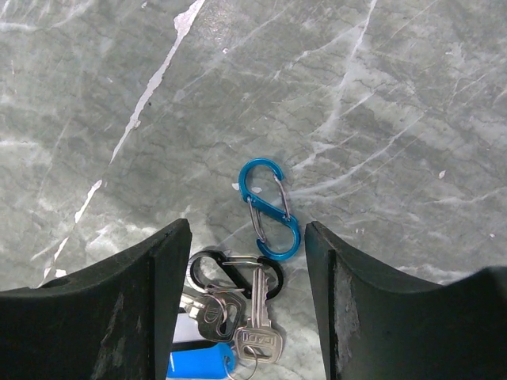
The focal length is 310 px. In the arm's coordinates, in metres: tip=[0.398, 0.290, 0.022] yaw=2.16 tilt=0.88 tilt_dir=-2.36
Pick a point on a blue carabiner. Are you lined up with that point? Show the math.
Blue carabiner: pixel (257, 205)
Going straight down, the gripper lands at: (257, 220)
Error right in the image ≈ 0.001 m
Error up in the image ≈ 0.008 m
Image right, in the arm's axes = (cos(yaw), sin(yaw)) = (cos(2.16), sin(2.16)) = (-0.556, 0.831)
Image up, in the arm's axes = (-sin(yaw), cos(yaw)) = (-0.831, -0.556)
Move = error right × image right + error up × image up = 0.001 × (-0.556, 0.831) + 0.008 × (-0.831, -0.556) = (-0.007, -0.004) m
Target = tip + move = (0.398, 0.290) + (-0.007, -0.004) = (0.391, 0.286) m
Distance to move = √((-0.007)² + (-0.004)²) = 0.008 m
Lined up (within 0.02 m)? 0.008 < 0.02, so yes
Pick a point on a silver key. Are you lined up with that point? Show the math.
Silver key: pixel (257, 336)
Going straight down, the gripper lands at: (257, 220)
Error right in the image ≈ 0.000 m
Error up in the image ≈ -0.061 m
Image right, in the arm's axes = (cos(yaw), sin(yaw)) = (cos(2.16), sin(2.16)) = (-0.556, 0.831)
Image up, in the arm's axes = (-sin(yaw), cos(yaw)) = (-0.831, -0.556)
Move = error right × image right + error up × image up = 0.000 × (-0.556, 0.831) + (-0.061) × (-0.831, -0.556) = (0.051, 0.034) m
Target = tip + move = (0.398, 0.290) + (0.051, 0.034) = (0.449, 0.324) m
Distance to move = √(0.051² + 0.034²) = 0.061 m
Lined up (within 0.02 m)? 0.061 ≥ 0.02, so no
